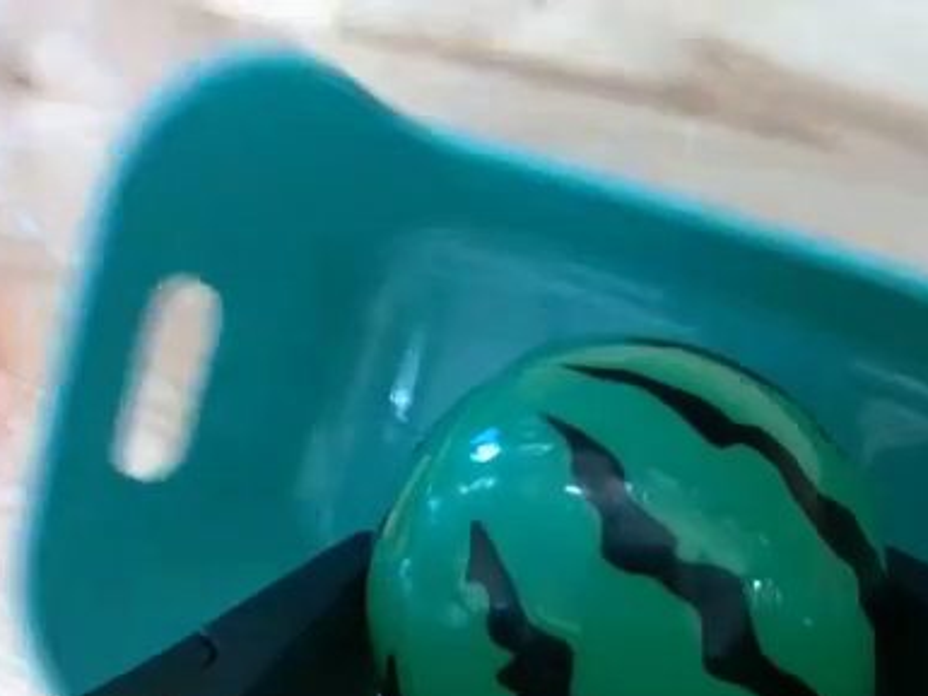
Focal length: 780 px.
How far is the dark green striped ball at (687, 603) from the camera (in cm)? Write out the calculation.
Actual size ≈ 5.3 cm
Edges: (369, 603), (871, 603)
Apparent size = 871 - 369 = 502 px
Depth = focal length · actual size / apparent size = 780 · 5.3 / 502 = 8.2 cm
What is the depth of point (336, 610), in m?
0.083
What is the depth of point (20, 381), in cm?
18.5
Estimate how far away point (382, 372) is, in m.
0.159
